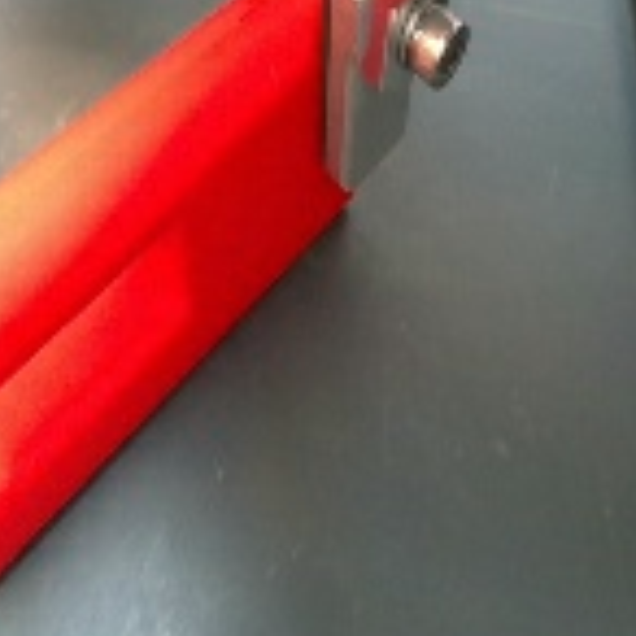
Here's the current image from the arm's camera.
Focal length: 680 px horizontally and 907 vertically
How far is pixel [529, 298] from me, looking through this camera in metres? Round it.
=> Around 0.16 m
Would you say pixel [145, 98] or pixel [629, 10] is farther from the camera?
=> Pixel [629, 10]
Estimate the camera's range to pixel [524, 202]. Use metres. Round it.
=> Around 0.17 m
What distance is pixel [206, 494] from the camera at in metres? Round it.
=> Around 0.14 m
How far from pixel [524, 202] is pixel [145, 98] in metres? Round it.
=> Around 0.10 m
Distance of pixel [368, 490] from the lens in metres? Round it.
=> Around 0.14 m
